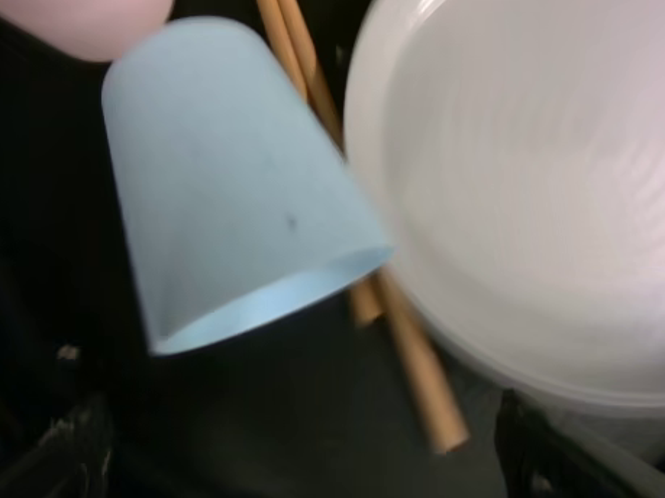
pixel <575, 259> camera distance = 19 centimetres
pixel <457, 57> to pixel <231, 345> straight line = 15 centimetres
d(pixel <307, 155>, pixel <575, 259>) = 12 centimetres
pixel <457, 57> camera range = 19 centimetres
pixel <561, 393> distance to camera = 18 centimetres
d(pixel <126, 248>, pixel <561, 393>) = 18 centimetres
pixel <126, 248> depth from viewpoint = 18 centimetres
distant one of pixel <307, 155>, pixel <544, 226> = pixel <544, 226>
